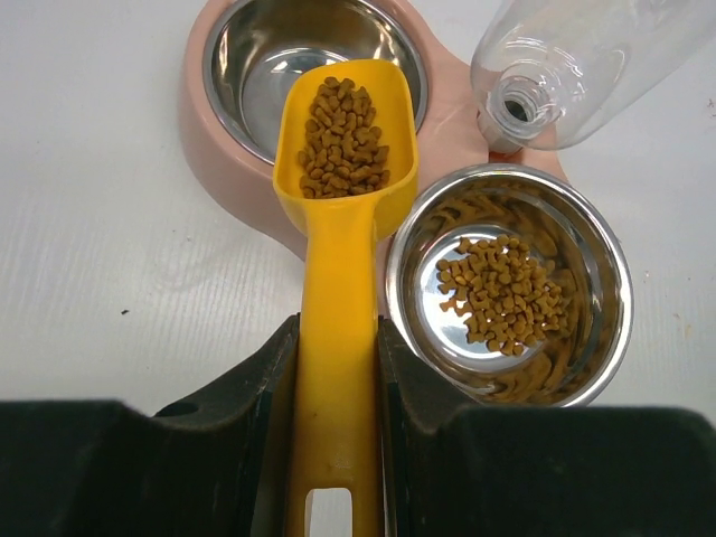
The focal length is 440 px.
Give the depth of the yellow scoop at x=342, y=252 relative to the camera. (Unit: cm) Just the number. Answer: 14.4
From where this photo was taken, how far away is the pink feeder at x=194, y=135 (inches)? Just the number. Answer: 8.9
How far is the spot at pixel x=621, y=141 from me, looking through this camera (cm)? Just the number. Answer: 31.4
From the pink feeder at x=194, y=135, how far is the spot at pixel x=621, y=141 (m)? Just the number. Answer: 0.290
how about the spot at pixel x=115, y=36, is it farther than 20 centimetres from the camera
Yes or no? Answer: Yes
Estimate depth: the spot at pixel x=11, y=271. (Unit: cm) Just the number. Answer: 23.0
